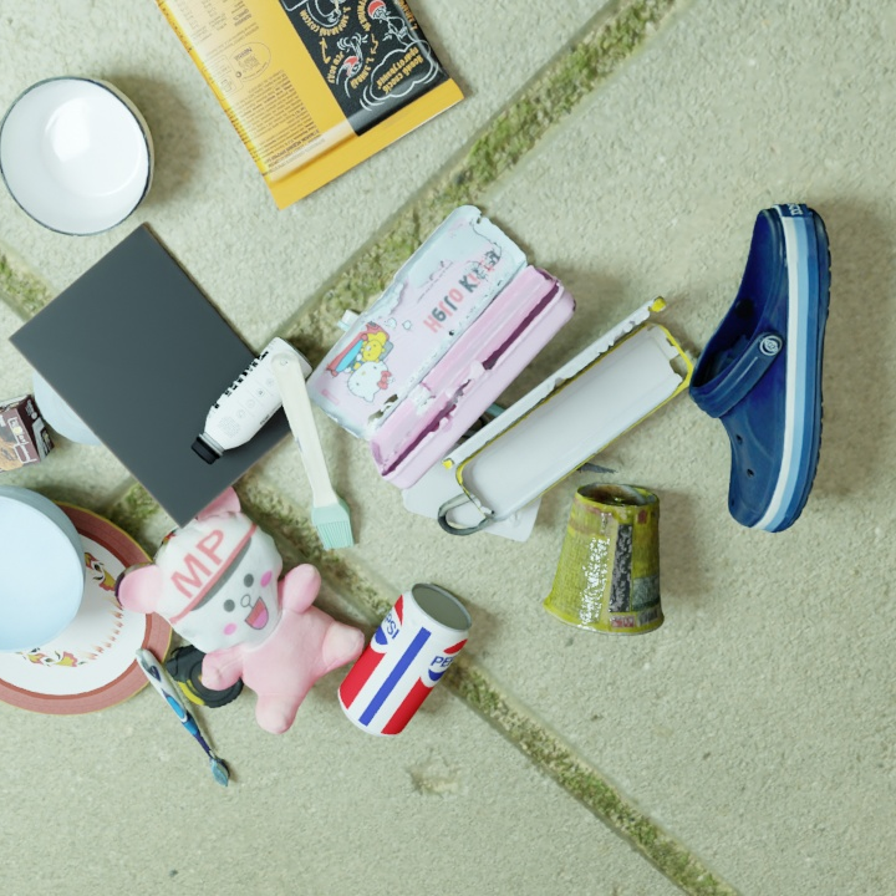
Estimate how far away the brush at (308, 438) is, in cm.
94.7
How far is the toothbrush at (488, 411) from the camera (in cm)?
93.8
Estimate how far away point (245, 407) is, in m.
0.905
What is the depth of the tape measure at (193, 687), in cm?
106.1
